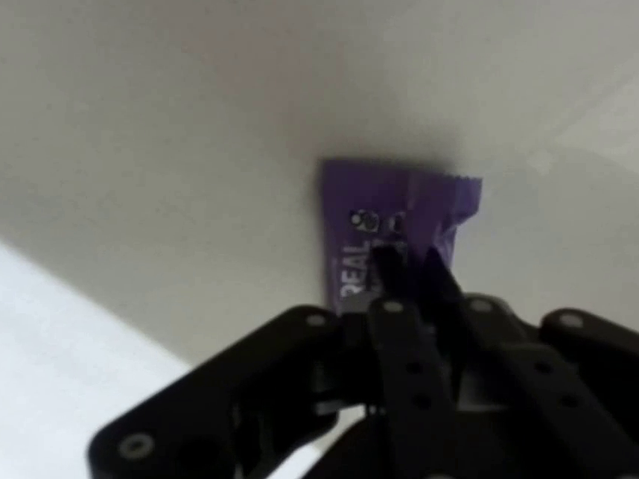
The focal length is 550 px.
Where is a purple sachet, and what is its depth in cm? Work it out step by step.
Pixel: (371, 188)
Endpoints: (322, 236), (457, 227)
Size in the image = sqrt((457 - 322)^2 + (236 - 227)^2) = 135 px
Real size: about 4.2 cm
Depth = focal length * real size / size in the image = 550 * 4.2 / 135 = 17.1 cm
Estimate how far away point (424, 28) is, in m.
0.154
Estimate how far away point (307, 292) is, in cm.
18.8
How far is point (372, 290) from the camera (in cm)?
15.7
